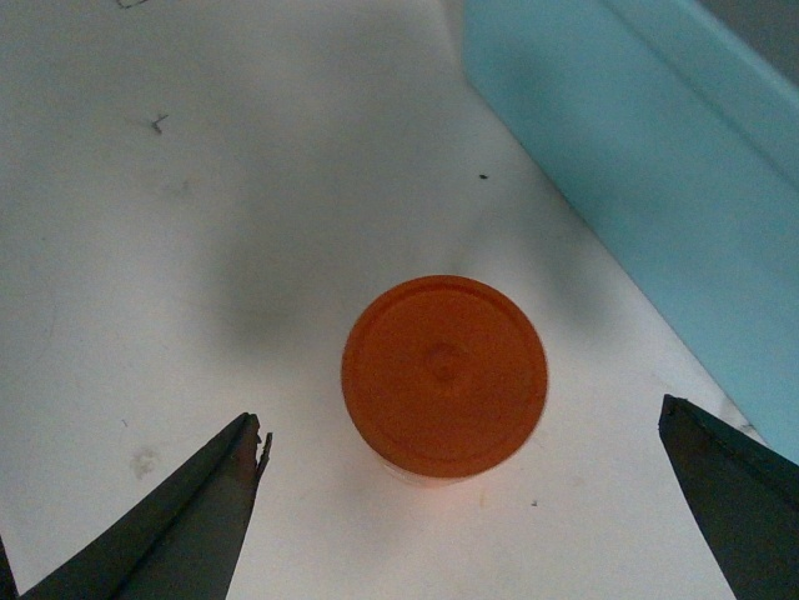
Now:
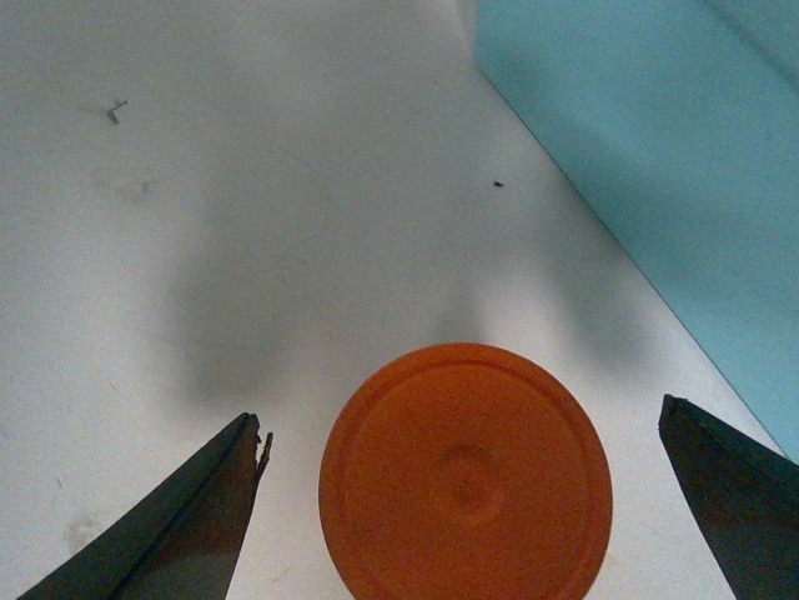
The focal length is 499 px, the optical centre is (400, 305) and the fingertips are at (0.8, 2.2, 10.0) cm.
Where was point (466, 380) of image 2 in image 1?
[447, 300]
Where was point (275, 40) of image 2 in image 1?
[289, 60]
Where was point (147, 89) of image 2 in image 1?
[184, 104]
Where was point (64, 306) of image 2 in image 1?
[121, 283]
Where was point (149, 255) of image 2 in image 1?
[189, 240]
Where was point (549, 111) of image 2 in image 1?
[538, 103]
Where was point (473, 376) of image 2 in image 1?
[452, 298]
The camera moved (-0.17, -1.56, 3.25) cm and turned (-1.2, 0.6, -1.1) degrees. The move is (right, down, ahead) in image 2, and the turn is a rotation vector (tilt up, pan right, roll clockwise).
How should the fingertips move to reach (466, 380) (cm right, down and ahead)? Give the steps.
Same point in image 1: (447, 300)
Lens distortion: small
With the camera's turn undone = (447, 300) rotated by (1.2, -0.6, 1.1) degrees = (442, 290)
Parallax in y = 290 - 380 = -90 px
Pixels from centre = 290 - 305 = -15 px
Depth = (focal length × move down - pixels from centre × move ahead) / parallax = (499 × (-1.56) - (-15) × 3.25) / (-90) = (-778.44 - (-48.75)) / (-90) = -729.69 / (-90) = 8.1 cm
Right of the camera = (x - centre x) × depth / focal length = (466 - 400) × 8.1 / 499 = 1.1 cm
Down from the camera = (y - centre y) × depth / focal length = (380 - 305) × 8.1 / 499 = 1.2 cm
From the fingertips = (right, down, depth) - fingertips = (1.1, 1.2, 8.1) - (0.8, 2.2, 10.0) = (0.3, -1.0, -1.9) cm
Between the fingers? no
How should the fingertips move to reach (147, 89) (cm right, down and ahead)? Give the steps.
Same point in image 1: (184, 104)
Lens distortion: small
With the camera's turn undone = (184, 104) rotated by (1.2, -0.6, 1.1) degrees = (180, 87)
Parallax in x = 180 - 147 = 33 px
Pixels from centre = 180 - 400 = -220 px
Depth = (focal length × move right - pixels from centre × move ahead) / parallax = (499 × (-0.17) - (-220) × 3.25) / 33 = (-84.83 - (-715)) / 33 = 630.17 / 33 = 19.1 cm
Right of the camera ≈ -9.8 cm
Down from the camera ≈ -8.4 cm
From the fingertips = (right, down, depth) - fingertips = (-9.8, -8.4, 19.1) - (0.8, 2.2, 10.0) = (-10.6, -10.6, 9.1) cm
Between the fingers? no
